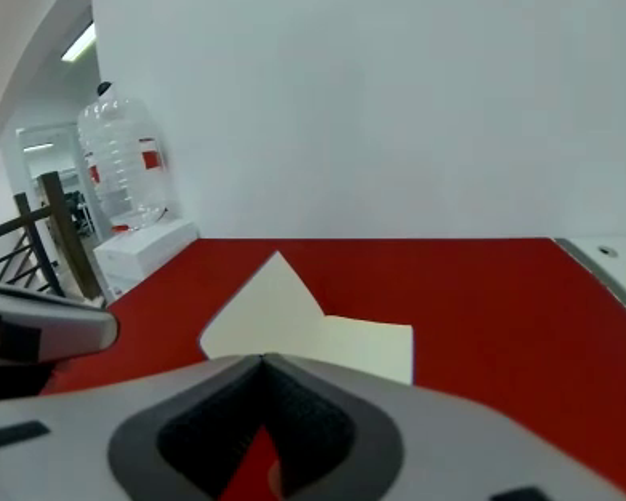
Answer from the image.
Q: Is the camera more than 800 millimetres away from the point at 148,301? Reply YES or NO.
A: NO.
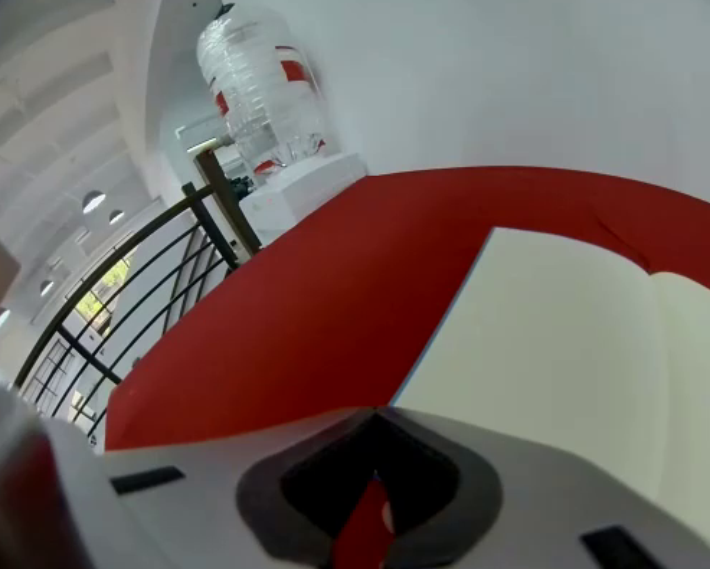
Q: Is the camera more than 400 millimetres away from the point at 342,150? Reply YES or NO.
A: YES.
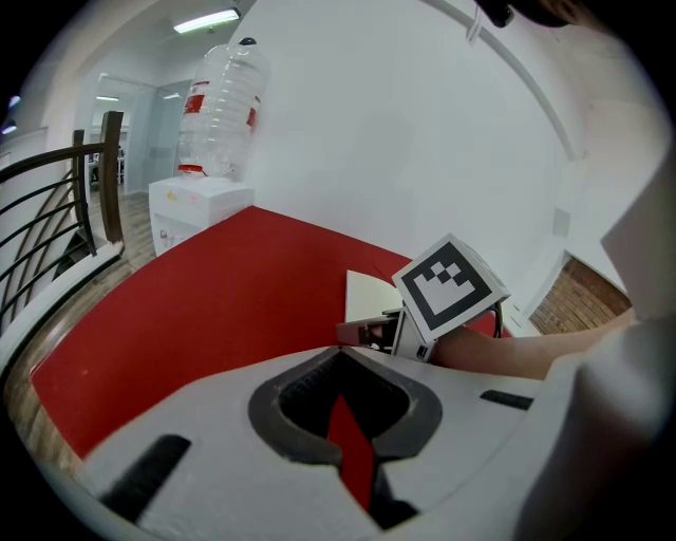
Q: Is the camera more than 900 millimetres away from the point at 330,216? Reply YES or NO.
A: NO.
